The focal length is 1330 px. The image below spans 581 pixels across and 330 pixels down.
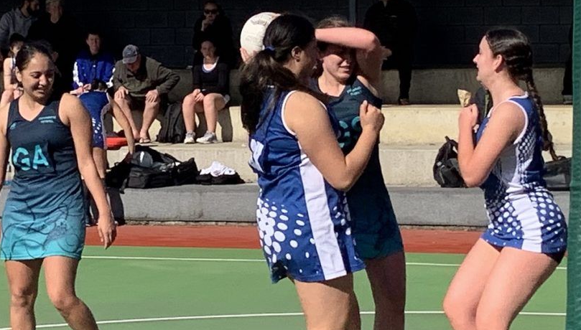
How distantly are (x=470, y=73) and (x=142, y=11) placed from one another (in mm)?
5303

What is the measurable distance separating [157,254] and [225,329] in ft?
12.3

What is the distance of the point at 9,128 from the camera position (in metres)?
6.92

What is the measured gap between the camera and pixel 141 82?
17.4 m

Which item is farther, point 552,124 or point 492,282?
point 552,124

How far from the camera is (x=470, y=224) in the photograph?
13.8 metres

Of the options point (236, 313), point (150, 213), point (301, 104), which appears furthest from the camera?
point (150, 213)

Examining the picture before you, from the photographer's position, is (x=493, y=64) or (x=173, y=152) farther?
(x=173, y=152)

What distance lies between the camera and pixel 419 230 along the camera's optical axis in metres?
13.9

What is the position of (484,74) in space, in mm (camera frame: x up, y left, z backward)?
(403, -861, -5940)

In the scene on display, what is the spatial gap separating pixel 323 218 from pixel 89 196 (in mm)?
8947

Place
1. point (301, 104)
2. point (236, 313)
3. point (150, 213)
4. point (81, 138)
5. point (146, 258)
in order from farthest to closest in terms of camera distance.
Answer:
1. point (150, 213)
2. point (146, 258)
3. point (236, 313)
4. point (81, 138)
5. point (301, 104)

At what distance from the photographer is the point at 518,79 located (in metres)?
5.95

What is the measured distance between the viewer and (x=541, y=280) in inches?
229

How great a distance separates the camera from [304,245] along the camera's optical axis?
5244 millimetres

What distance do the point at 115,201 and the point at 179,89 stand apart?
4535mm

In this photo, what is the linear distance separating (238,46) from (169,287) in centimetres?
904

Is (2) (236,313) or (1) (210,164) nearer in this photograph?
(2) (236,313)

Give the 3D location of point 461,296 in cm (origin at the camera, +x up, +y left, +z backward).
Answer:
(-59, -76, -598)

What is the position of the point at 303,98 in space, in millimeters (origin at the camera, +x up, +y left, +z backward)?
(260, -50, -5210)

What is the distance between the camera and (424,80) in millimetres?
18643

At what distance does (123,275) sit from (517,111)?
598 centimetres

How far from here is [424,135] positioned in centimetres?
1687
